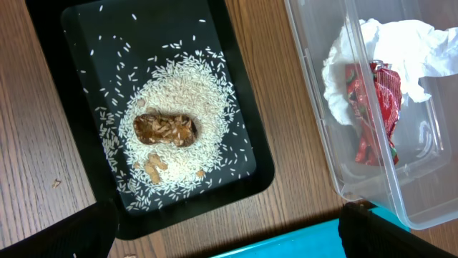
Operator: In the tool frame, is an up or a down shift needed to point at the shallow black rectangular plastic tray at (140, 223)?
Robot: To aim directly at the shallow black rectangular plastic tray at (140, 223), the end effector must shift, in its own frame, down.
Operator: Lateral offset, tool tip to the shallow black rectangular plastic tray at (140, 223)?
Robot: To be in line with the shallow black rectangular plastic tray at (140, 223), the fingertips should slide 10.2 cm to the left.
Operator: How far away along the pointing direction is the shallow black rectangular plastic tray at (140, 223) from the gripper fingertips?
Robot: The axial distance from the jaws to the shallow black rectangular plastic tray at (140, 223) is 12.1 cm.
